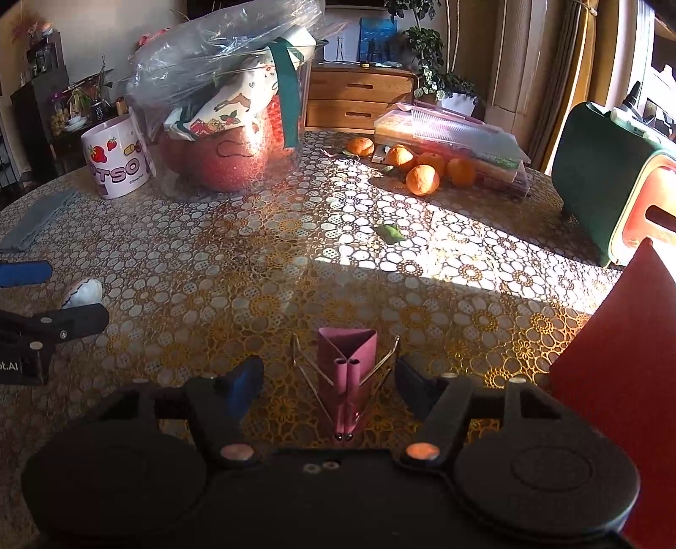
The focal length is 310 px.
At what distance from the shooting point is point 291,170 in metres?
0.340

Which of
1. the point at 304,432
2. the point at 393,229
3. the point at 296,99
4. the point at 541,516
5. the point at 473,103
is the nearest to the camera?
the point at 541,516

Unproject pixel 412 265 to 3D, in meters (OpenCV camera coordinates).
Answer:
(0.060, -0.017, 0.229)

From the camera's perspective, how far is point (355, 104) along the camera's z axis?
1.293 metres

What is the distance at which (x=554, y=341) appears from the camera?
0.584 feet

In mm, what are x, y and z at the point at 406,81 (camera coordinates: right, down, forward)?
(342, -940, 1181)

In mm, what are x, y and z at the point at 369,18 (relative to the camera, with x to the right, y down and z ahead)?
(199, -1426, 1198)

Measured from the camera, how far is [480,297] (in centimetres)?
20.7

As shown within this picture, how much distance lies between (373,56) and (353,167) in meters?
1.482

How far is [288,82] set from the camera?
0.197 m

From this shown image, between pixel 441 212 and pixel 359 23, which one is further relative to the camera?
pixel 359 23

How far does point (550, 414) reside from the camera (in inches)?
2.57

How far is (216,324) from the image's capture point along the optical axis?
0.189 m

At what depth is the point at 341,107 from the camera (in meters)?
1.311

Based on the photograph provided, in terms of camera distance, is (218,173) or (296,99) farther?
(218,173)

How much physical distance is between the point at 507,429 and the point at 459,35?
1.709 meters

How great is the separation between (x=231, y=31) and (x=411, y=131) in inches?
9.20

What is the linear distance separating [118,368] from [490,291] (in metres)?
0.261

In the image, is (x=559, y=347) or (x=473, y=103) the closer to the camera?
(x=559, y=347)

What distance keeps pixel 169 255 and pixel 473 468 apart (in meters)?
0.257

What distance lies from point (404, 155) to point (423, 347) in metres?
0.233

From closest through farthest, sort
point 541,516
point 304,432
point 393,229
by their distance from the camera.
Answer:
1. point 541,516
2. point 304,432
3. point 393,229

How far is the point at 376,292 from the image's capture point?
0.688 feet
